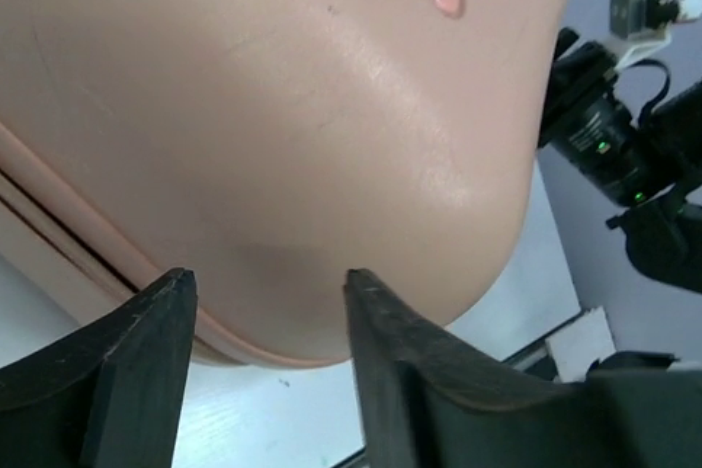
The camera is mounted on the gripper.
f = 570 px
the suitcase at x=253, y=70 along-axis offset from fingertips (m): 0.038
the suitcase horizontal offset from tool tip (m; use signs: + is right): -0.002
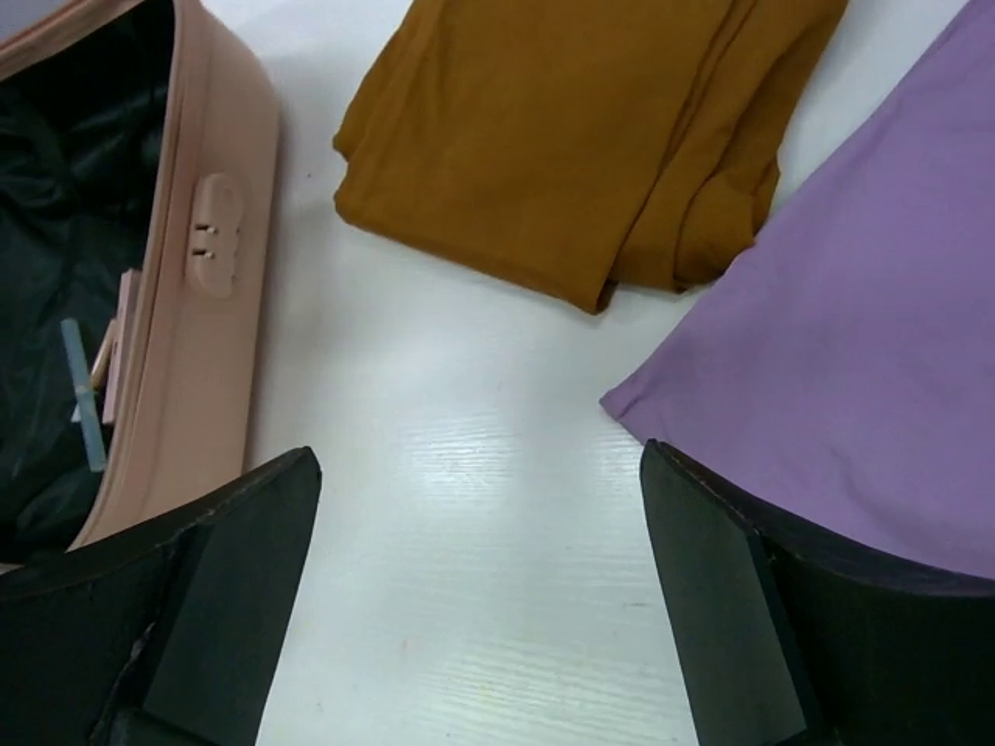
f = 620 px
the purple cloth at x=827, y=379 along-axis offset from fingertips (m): 0.091
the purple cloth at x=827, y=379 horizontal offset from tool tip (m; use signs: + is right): +0.151
